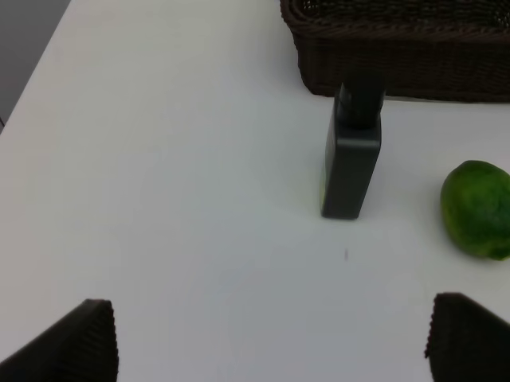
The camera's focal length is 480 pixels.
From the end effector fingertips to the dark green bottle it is 0.251 metres.
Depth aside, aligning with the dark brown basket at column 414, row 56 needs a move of 0.147 metres to the right and 0.015 metres up.
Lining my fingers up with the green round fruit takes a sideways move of 0.169 metres to the right.
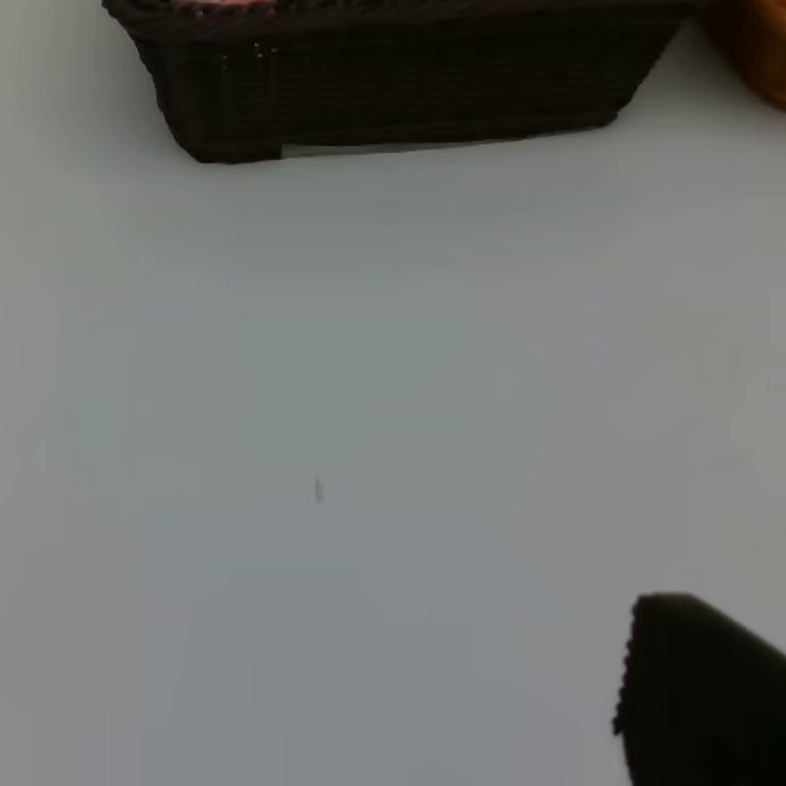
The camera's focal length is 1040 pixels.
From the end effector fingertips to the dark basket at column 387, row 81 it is 0.405 metres.
